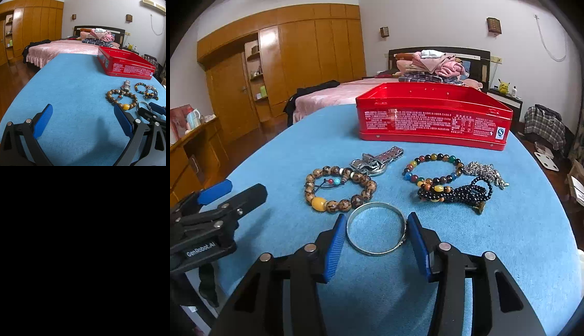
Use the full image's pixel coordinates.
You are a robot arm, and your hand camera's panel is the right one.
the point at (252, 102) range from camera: 221 cm
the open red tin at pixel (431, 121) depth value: 20 cm
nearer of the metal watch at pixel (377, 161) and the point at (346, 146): the metal watch at pixel (377, 161)
